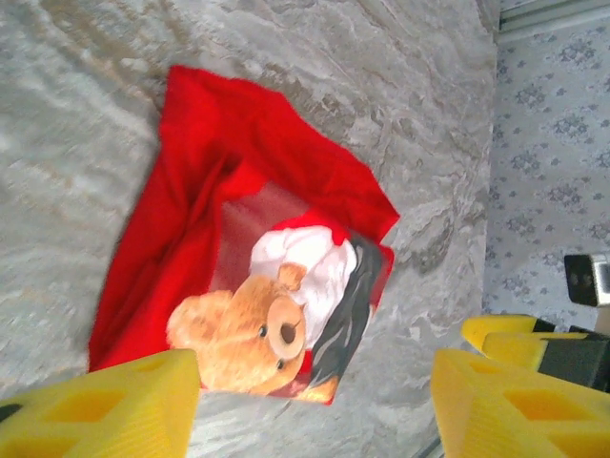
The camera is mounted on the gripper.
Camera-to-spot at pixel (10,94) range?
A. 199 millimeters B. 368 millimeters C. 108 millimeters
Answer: A
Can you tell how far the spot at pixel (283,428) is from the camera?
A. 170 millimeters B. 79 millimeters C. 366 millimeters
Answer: C
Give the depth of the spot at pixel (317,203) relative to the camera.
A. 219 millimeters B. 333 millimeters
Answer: B
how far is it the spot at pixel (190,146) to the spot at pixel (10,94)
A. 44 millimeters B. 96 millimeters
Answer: B
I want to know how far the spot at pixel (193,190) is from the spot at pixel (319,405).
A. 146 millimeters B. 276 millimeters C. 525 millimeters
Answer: B
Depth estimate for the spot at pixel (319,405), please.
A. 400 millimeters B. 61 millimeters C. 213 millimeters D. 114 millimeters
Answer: A
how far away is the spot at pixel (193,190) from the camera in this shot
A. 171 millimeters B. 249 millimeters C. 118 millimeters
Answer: B
